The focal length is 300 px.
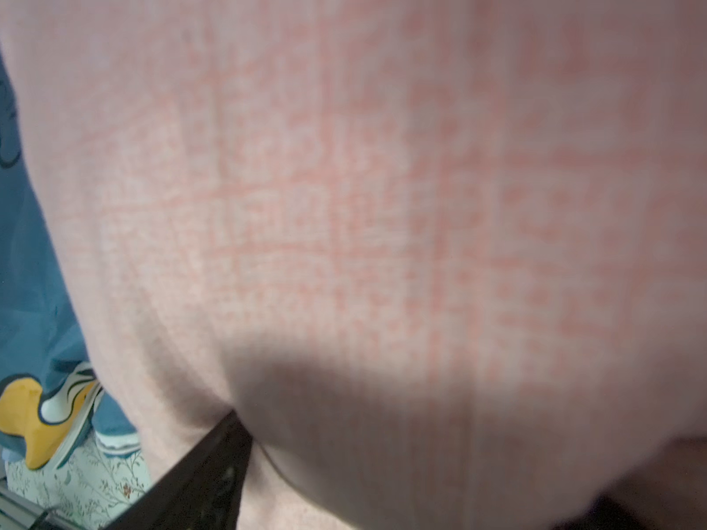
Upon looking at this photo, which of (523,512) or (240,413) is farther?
(240,413)

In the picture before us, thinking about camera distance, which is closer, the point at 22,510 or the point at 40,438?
the point at 40,438

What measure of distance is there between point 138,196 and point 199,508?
69 millimetres

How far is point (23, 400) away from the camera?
0.905 feet

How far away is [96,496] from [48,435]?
164mm

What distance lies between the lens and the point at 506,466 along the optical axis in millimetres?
59

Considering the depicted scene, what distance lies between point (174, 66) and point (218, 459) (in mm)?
84

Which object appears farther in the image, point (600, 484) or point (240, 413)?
point (240, 413)

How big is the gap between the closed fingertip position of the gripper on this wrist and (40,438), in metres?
0.357

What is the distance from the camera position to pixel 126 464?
355mm

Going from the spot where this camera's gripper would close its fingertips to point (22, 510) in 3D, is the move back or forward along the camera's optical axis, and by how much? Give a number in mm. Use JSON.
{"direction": "forward", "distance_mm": 388}

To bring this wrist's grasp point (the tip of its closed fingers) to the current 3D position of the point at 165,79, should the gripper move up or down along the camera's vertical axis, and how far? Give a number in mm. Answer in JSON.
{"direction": "up", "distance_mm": 79}

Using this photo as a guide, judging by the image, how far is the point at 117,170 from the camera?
0.067 m

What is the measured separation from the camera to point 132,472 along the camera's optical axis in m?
0.349

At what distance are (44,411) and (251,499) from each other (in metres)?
0.298

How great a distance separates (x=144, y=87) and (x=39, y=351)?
1.014 ft

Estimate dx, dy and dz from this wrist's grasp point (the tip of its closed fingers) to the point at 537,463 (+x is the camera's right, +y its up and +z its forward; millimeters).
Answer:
(29, 12, -39)

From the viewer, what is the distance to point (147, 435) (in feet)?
0.358

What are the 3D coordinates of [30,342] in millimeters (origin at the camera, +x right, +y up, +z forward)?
(-257, -57, 257)

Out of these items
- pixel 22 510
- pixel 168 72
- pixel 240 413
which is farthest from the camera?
pixel 22 510

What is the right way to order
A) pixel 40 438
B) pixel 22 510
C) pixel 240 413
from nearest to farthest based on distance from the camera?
pixel 240 413 < pixel 40 438 < pixel 22 510

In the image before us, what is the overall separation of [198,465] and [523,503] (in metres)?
0.073

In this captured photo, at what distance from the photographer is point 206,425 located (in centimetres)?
9.6

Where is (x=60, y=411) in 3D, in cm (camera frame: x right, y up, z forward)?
(-26.3, -12.4, 29.0)

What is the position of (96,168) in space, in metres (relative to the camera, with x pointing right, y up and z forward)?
(-0.058, 0.020, 0.071)

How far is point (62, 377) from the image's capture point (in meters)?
0.274

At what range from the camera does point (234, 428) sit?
8.8 cm
